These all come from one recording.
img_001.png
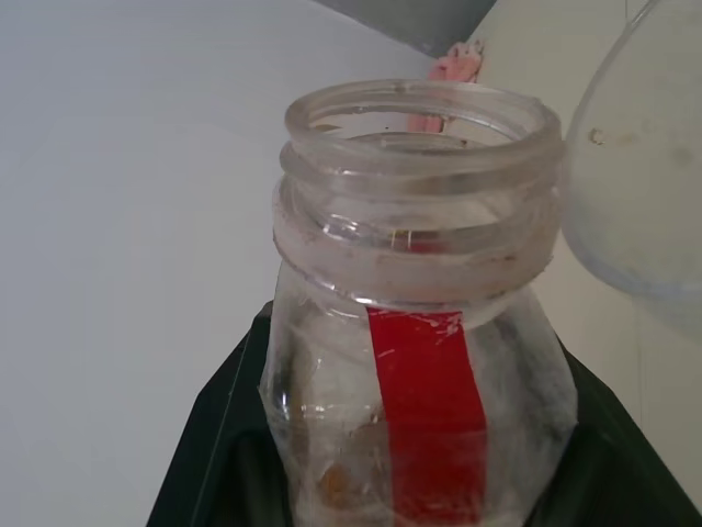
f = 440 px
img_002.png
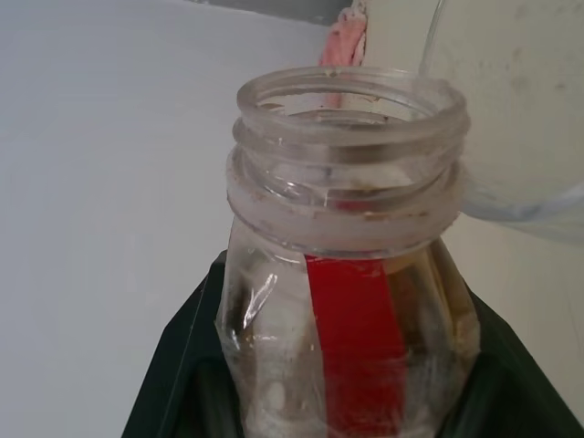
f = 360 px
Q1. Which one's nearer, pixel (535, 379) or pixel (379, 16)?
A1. pixel (535, 379)

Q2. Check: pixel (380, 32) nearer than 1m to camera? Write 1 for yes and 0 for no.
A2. 1

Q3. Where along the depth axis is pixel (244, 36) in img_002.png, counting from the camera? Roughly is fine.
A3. about 0.80m

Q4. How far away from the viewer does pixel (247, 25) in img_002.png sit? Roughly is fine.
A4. about 0.82m

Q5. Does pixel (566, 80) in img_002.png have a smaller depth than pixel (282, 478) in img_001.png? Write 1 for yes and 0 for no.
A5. 0

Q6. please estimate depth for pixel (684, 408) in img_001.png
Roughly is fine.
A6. about 0.21m

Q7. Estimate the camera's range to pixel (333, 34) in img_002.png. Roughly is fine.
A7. about 0.68m

